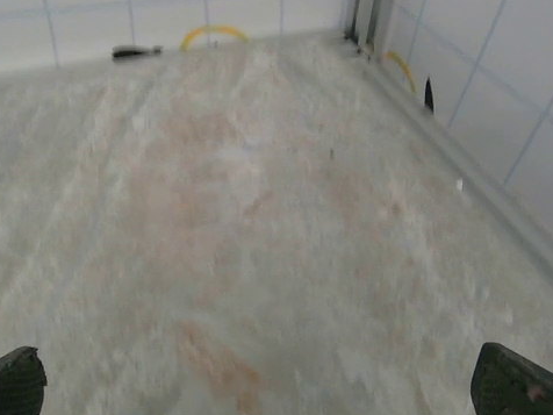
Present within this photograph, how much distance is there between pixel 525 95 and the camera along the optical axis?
1.113ft

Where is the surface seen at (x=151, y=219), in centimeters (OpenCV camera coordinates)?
(-7.6, 0.7, 27.2)

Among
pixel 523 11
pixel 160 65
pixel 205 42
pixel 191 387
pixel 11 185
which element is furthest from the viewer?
pixel 205 42

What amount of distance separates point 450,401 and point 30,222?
0.25 metres

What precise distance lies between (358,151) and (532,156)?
131mm

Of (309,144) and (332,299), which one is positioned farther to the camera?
(309,144)

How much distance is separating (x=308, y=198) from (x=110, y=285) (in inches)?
5.13

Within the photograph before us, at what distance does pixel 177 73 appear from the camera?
389mm

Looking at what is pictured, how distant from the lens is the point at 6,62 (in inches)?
16.02

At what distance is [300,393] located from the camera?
20.5 cm

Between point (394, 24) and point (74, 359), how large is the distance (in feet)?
1.40

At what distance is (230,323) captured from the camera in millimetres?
227

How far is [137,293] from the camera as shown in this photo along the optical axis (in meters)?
0.23

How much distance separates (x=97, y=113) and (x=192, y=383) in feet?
0.76

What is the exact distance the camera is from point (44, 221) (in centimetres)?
26.6

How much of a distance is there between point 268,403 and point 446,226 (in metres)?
0.15

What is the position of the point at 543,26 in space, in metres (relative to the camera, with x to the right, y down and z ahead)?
(0.180, -0.123, 0.315)

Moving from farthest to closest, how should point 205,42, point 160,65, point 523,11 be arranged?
point 205,42, point 160,65, point 523,11

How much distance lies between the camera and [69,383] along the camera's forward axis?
0.656 ft

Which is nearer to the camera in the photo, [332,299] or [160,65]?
[332,299]

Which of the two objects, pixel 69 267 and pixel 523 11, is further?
pixel 523 11

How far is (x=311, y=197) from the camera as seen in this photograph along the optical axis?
0.29 m

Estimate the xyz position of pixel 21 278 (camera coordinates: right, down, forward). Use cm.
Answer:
(-13.8, 3.8, 23.7)
